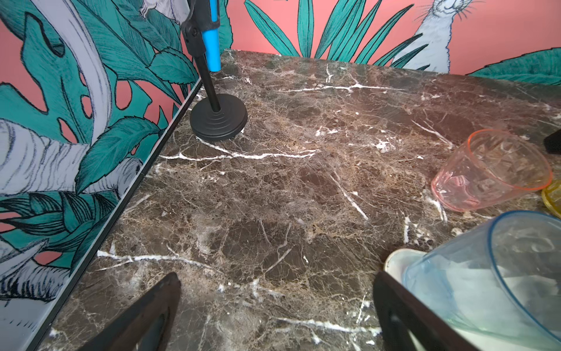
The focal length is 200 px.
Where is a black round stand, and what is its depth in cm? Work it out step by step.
Position in the image: (219, 126)
Endpoints: (191, 127), (245, 108)
Apparent size = sqrt((245 - 191)^2 + (127 - 108)^2) = 57 px
True size: about 10.9 cm
Distance = focal length * true size / apparent size = 200 * 10.9 / 57 = 38.2 cm
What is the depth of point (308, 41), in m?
0.494
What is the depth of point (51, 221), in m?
0.270
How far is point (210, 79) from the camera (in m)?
0.335
